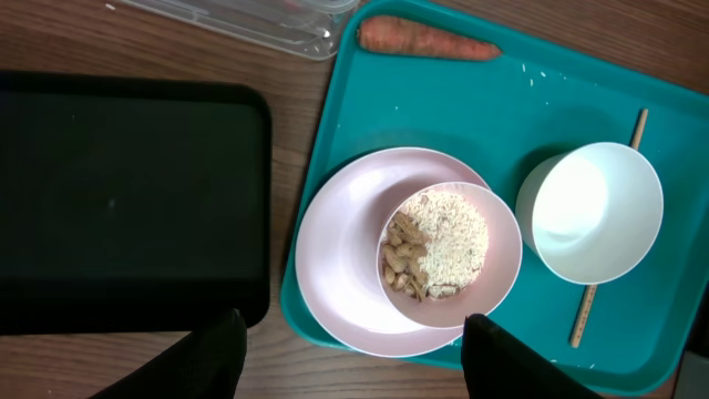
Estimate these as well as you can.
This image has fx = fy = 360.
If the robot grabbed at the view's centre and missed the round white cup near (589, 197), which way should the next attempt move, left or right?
Right

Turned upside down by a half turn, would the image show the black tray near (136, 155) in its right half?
Yes

